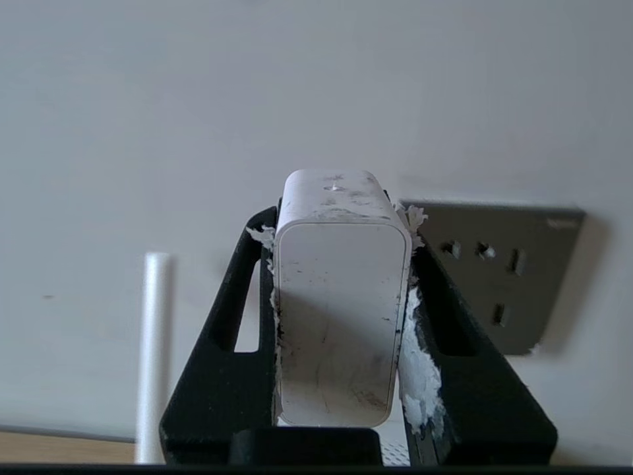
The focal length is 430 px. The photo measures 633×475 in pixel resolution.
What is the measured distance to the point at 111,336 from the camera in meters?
0.27

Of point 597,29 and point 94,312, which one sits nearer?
point 597,29

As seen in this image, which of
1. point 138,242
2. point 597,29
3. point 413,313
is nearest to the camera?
point 413,313

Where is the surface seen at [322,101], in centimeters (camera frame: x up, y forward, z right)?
(6.6, 21.1, 0.2)

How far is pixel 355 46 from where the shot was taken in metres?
0.20

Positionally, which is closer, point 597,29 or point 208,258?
point 597,29

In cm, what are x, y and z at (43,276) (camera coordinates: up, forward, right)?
(-2.4, 25.4, -16.8)

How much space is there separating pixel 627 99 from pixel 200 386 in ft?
0.74

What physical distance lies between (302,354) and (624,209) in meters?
0.20

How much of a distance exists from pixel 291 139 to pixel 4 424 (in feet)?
0.99

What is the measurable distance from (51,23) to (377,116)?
0.16 m

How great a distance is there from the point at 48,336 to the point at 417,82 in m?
0.27

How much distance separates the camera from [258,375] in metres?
0.08

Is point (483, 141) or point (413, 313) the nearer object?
point (413, 313)

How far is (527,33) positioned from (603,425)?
0.24 metres

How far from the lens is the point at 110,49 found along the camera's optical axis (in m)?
0.20

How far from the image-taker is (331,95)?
0.21m

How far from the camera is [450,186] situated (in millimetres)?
224

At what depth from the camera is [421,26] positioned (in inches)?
7.72

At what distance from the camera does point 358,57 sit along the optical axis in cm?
20.2

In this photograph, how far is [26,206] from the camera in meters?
0.24

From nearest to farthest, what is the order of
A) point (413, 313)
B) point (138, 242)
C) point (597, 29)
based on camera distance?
point (413, 313)
point (597, 29)
point (138, 242)

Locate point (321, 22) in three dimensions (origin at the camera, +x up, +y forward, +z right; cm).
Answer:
(9.8, 19.6, 0.2)
